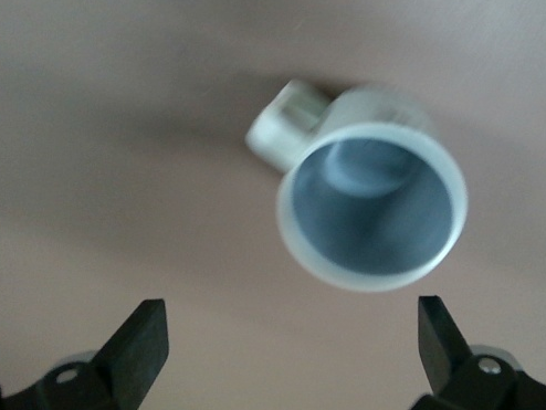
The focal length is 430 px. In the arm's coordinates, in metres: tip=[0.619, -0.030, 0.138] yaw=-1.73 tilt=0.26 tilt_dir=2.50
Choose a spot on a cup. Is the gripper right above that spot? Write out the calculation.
Cup: pixel (369, 201)
Spot straight below the gripper: (308, 246)
Gap right in the image: about 0.028 m
Gap up in the image: about -0.015 m (as if seen from straight overhead; perspective puts the point's pixel above the landing spot)
Image right, in the arm's axes = (cos(yaw), sin(yaw)) = (cos(-1.73), sin(-1.73)) = (-0.159, -0.987)
Image up, in the arm's axes = (-sin(yaw), cos(yaw)) = (0.987, -0.159)
Move = gap right * image right + gap up * image up = 0.028 * (-0.159, -0.987) + (-0.015) * (0.987, -0.159) = (-0.019, -0.025) m
Target = tip + move = (0.619, -0.030) + (-0.019, -0.025) = (0.600, -0.055) m
Distance to move = sqrt((-0.019)^2 + (-0.025)^2) = 0.031 m
Lined up (within 0.02 m)? 0.031 >= 0.02, so no
